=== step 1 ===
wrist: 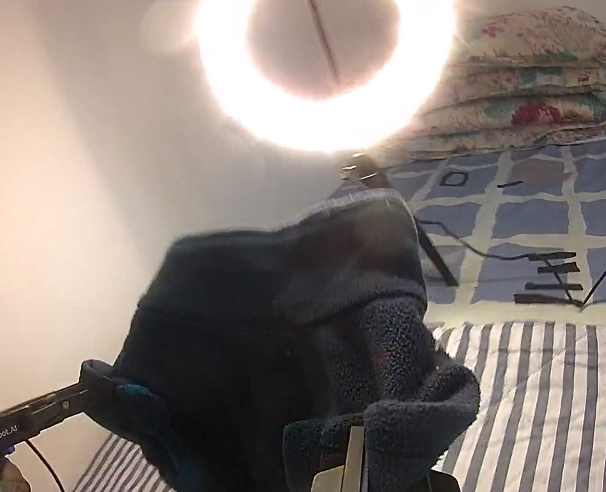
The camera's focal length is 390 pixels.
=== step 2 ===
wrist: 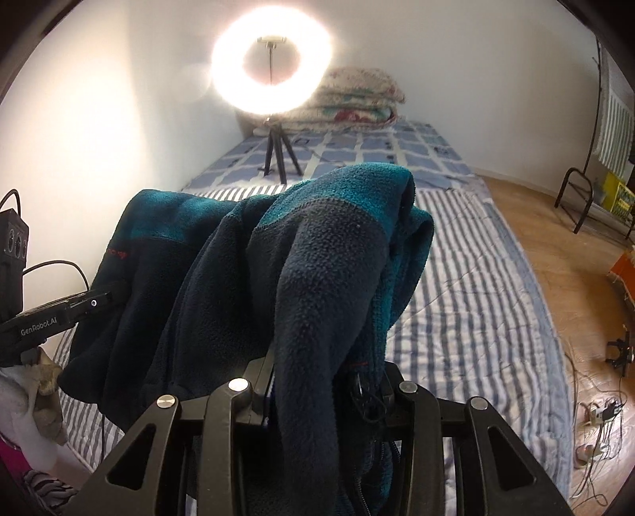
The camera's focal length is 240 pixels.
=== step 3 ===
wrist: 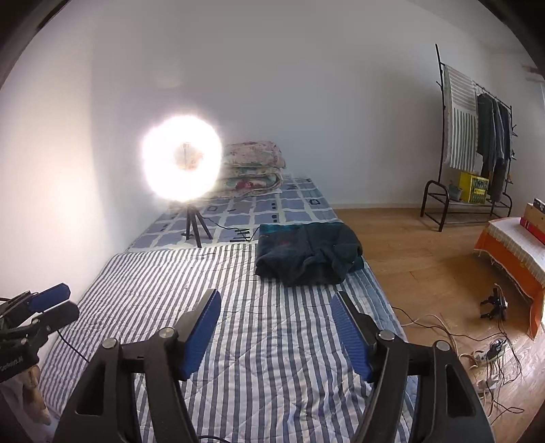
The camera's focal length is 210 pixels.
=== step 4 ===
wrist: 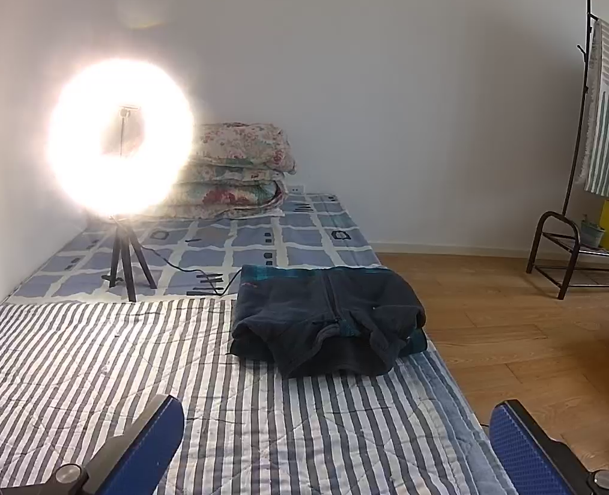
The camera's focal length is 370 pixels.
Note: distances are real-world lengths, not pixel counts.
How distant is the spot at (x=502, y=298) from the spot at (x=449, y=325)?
41.0 centimetres
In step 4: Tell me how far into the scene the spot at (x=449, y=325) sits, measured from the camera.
128.2 centimetres
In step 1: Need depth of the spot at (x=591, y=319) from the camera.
31.5 centimetres
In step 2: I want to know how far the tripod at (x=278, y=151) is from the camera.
58.0 centimetres
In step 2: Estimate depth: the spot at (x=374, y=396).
7.5 centimetres
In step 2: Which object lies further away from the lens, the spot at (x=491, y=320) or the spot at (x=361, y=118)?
the spot at (x=361, y=118)
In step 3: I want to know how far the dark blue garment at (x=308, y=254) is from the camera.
57.1 centimetres
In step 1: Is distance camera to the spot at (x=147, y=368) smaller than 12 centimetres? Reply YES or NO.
NO
